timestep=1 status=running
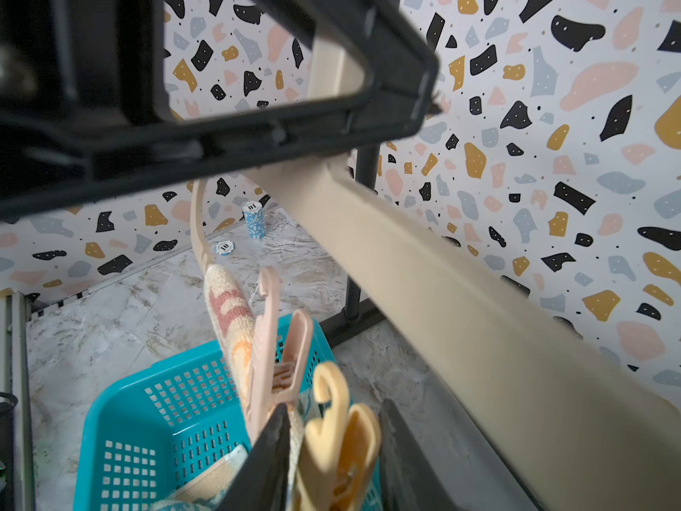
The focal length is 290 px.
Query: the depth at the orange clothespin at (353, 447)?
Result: About 0.086 metres
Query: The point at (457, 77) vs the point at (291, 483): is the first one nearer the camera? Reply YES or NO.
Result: NO
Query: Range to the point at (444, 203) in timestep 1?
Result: About 0.616 metres
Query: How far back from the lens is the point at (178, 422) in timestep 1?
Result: About 0.373 metres
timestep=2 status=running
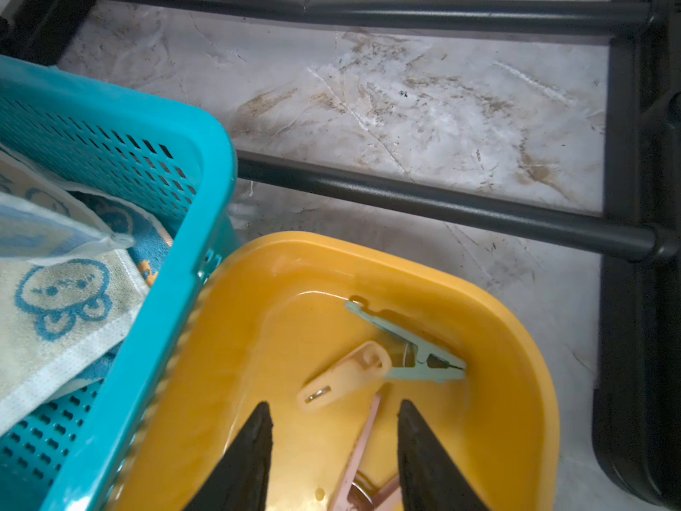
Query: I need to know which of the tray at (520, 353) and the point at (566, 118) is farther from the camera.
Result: The point at (566, 118)
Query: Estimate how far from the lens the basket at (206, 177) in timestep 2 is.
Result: About 0.113 metres
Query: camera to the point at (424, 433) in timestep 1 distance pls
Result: About 0.395 metres
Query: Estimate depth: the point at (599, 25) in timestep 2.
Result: About 0.202 metres
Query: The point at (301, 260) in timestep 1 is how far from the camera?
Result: About 0.596 metres
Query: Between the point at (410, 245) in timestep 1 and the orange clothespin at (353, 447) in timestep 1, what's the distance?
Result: About 0.061 metres
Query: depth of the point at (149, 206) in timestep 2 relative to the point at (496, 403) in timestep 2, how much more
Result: About 0.068 metres
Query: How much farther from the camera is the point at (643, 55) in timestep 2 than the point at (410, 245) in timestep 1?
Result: 0.131 metres
